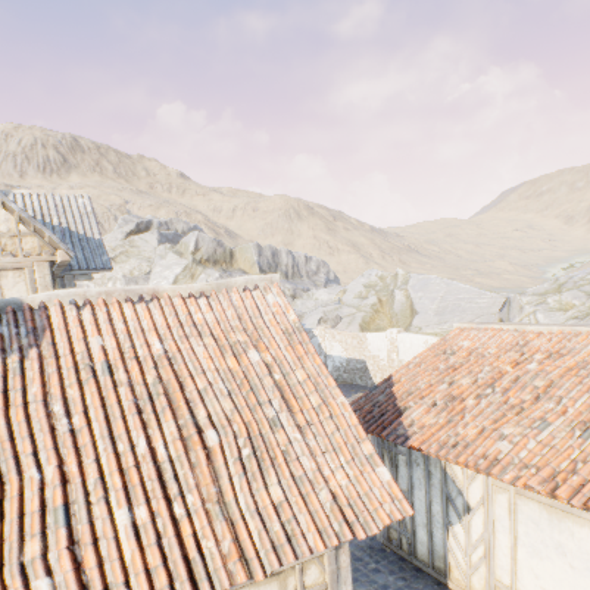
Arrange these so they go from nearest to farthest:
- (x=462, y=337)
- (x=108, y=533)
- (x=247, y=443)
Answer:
(x=108, y=533) → (x=247, y=443) → (x=462, y=337)

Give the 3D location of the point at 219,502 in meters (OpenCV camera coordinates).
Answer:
(-0.83, 2.29, 4.86)

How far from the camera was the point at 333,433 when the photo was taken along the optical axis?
19.9ft

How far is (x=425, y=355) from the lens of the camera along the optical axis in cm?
1074

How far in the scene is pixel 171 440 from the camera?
17.4 ft

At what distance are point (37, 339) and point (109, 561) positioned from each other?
9.74 ft

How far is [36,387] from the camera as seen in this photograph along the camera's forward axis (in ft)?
17.3

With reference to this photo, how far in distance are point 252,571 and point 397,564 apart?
5.91 m

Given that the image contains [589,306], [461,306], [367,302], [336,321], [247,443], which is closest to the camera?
[247,443]

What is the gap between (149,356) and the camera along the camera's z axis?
6072mm

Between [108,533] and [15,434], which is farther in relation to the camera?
[15,434]

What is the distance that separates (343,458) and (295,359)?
5.36 ft

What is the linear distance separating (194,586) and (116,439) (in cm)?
185

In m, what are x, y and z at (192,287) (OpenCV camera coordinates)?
(-1.60, -0.07, 7.28)

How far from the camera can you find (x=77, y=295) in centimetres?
644

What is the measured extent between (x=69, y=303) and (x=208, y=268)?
142ft

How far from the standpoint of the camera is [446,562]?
27.1ft

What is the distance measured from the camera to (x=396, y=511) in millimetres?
5410

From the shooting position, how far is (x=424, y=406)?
8.67 meters

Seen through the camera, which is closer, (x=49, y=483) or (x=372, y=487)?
(x=49, y=483)

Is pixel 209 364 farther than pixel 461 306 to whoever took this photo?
No

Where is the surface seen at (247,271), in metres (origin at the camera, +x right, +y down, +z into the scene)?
(-5.34, -2.27, 52.94)

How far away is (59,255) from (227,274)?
34132 mm
